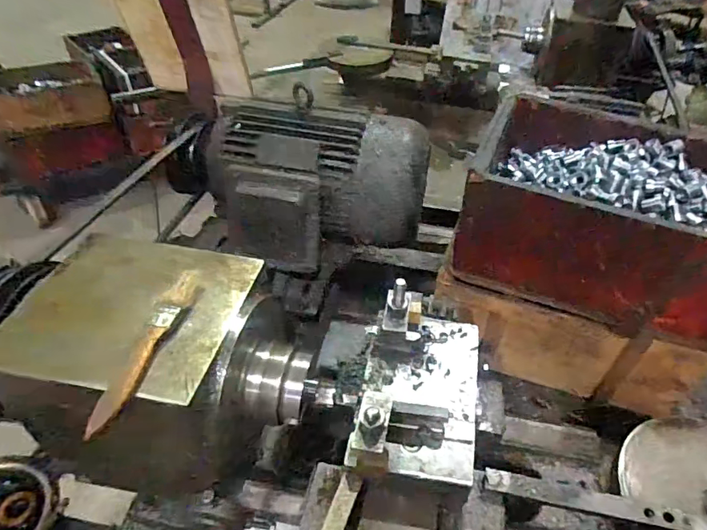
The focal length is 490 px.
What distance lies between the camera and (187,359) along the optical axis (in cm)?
38.1

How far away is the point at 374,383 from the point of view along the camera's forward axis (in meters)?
0.480

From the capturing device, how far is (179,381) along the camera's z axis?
1.210ft

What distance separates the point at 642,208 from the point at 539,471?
334mm

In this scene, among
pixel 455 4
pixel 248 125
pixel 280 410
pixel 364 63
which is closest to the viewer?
pixel 280 410

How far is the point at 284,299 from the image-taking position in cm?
71.4

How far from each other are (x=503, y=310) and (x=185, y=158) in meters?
0.502

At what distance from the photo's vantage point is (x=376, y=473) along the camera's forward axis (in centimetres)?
43.4

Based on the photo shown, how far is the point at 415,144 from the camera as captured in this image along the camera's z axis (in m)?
0.672

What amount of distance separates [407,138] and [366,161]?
0.219 feet

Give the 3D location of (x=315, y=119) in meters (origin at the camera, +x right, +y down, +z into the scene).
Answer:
(-0.051, -0.203, 0.688)

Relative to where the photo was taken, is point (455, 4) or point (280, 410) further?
point (455, 4)

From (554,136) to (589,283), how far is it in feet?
0.756

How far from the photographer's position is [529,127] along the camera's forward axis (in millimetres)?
670

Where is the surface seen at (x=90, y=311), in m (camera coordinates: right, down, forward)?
(-0.226, 0.041, 0.443)

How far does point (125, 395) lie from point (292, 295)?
1.239 feet

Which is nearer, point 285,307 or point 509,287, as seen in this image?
point 509,287

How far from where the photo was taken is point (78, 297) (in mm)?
443

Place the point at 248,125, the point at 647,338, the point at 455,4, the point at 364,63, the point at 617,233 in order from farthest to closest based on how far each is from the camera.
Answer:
the point at 455,4 → the point at 364,63 → the point at 248,125 → the point at 647,338 → the point at 617,233

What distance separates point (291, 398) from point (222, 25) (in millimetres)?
659

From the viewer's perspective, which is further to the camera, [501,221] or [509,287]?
[509,287]

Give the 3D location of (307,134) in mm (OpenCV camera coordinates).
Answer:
(-62, -178, 674)

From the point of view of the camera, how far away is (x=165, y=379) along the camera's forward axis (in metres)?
0.370
